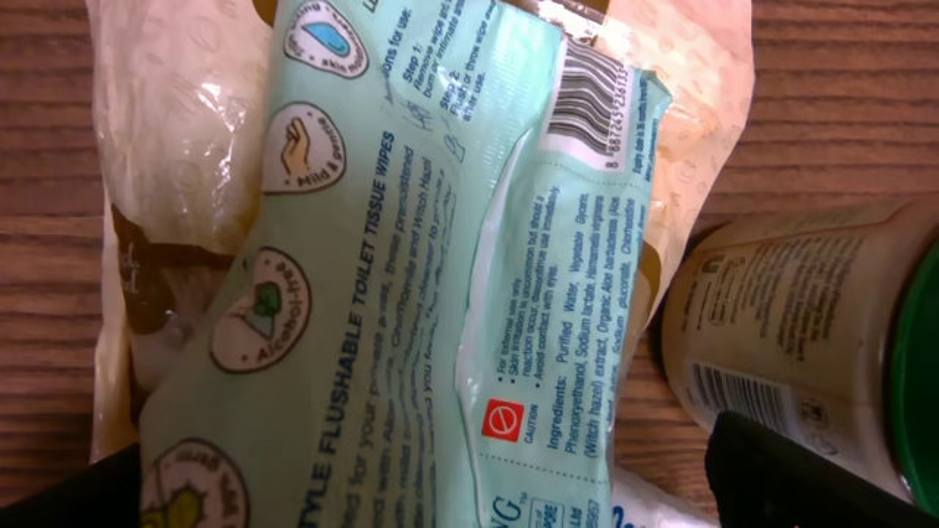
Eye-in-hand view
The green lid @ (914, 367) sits 75 millimeters from the gripper's fingertips.
